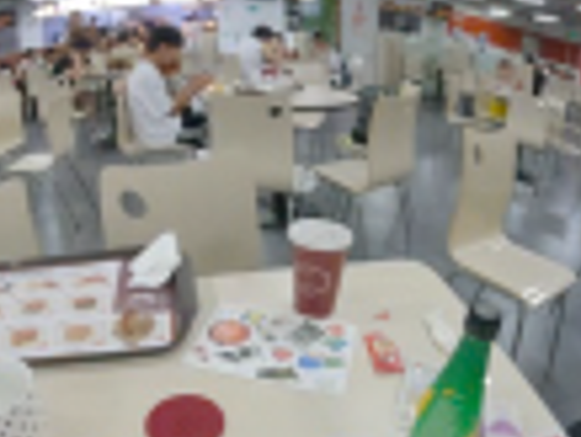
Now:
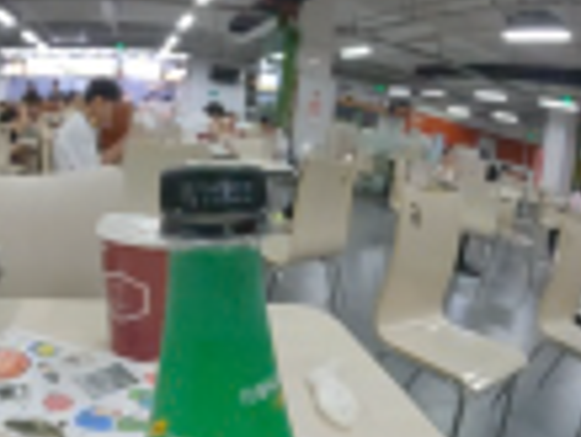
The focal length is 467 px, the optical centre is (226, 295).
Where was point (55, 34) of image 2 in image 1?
out of view
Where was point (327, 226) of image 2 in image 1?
[397, 154]
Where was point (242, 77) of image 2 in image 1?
out of view
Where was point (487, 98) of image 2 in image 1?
[526, 1]
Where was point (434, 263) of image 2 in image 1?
[495, 191]
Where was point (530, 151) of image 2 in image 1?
[573, 51]
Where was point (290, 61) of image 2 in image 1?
out of view
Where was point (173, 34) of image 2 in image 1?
out of view
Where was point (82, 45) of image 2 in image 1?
out of view
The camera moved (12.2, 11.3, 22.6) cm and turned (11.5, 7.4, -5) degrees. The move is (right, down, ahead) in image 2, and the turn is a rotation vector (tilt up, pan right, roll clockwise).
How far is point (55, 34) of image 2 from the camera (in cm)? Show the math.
In image 1: out of view, so can't triangulate
Estimated depth: about 668.2 cm
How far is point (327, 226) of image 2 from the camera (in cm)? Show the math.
In image 1: (397, 154)
Lens distortion: too large to triangulate
Estimated depth: about 192.6 cm
